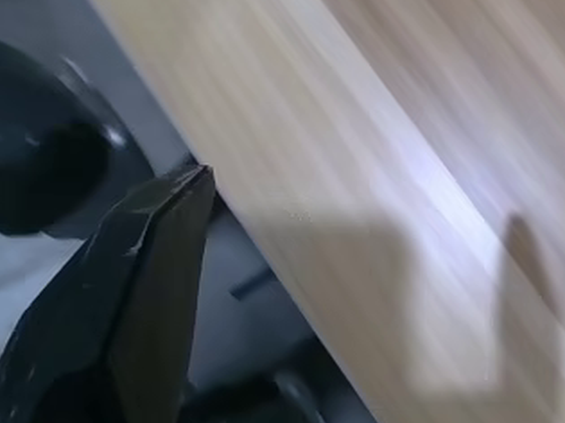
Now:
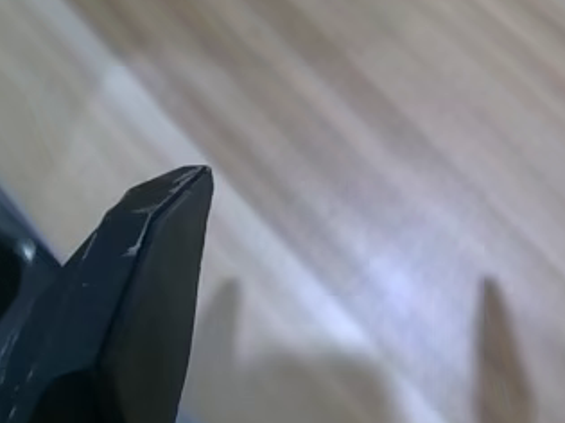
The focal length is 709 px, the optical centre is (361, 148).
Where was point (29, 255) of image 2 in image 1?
[118, 140]
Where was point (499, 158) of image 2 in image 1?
out of view
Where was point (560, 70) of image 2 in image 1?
out of view
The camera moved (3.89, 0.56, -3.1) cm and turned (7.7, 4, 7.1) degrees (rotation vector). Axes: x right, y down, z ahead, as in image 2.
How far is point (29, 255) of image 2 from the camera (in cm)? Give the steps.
In image 1: (118, 140)
Lens distortion: small
Corrected for the turn = (118, 140) rotated by (-7.7, -4, -7.1) degrees = (65, 271)
Disparity in x = 65 - 29 = 36 px
Pixels from centre = 65 - 361 = -296 px
Depth = (focal length · move right - pixels from centre · move ahead) / disparity = (709 · 3.89 - (-296) · (-3.1)) / 36 = (2758.01 - 917.6) / 36 = 1840.41 / 36 = 51.1 cm
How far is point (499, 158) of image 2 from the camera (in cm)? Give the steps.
In image 1: out of view, so can't triangulate
Depth ≈ 21.9 cm
